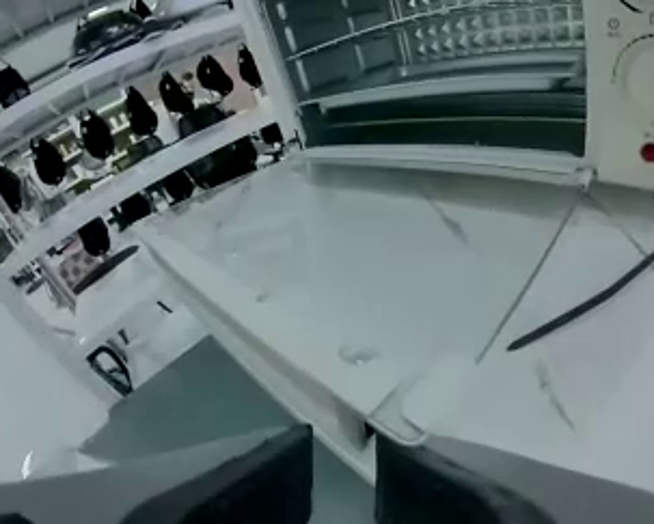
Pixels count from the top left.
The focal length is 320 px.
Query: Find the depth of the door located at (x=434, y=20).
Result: 15.5 inches
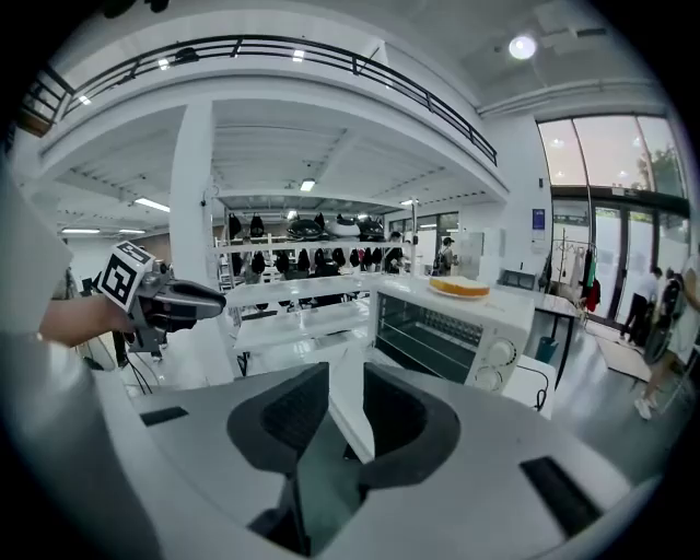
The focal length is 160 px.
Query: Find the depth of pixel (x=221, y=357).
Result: 43.5 inches
